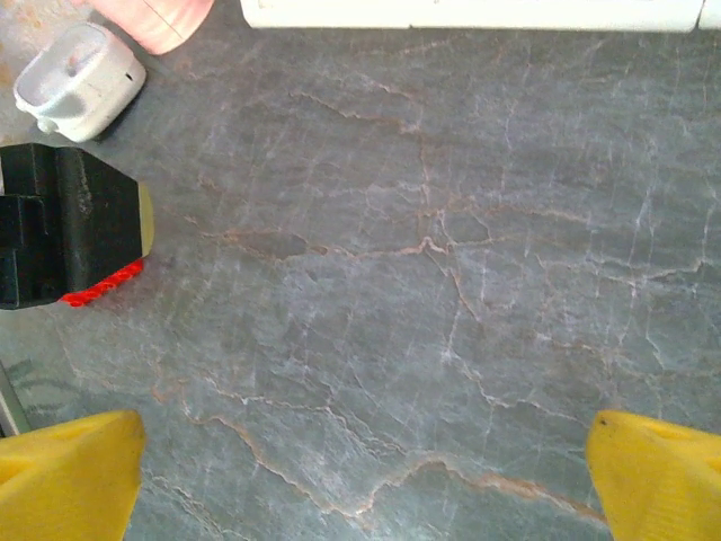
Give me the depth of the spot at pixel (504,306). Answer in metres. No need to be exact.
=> 0.18 m
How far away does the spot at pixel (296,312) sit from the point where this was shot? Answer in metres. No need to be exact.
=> 0.23 m
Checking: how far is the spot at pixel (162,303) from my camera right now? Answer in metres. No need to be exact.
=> 0.28 m
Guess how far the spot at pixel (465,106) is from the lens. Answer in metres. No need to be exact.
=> 0.22 m
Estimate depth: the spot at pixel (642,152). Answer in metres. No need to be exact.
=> 0.18 m
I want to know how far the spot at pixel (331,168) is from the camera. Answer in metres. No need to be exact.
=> 0.25 m
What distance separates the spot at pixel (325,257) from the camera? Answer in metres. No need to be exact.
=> 0.23 m
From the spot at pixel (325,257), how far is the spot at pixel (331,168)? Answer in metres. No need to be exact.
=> 0.05 m
